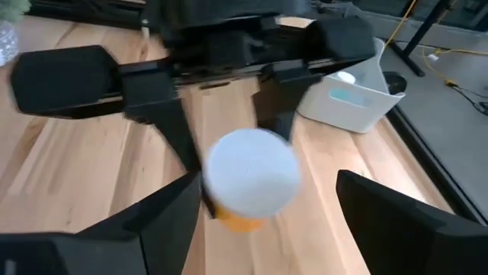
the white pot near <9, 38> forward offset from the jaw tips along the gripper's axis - 23.3 cm
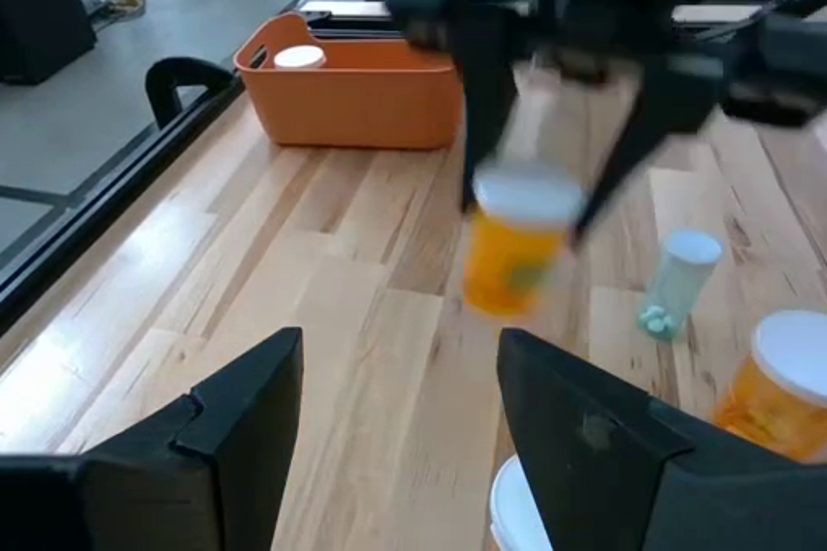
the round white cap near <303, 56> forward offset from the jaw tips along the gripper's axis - 40.7 cm
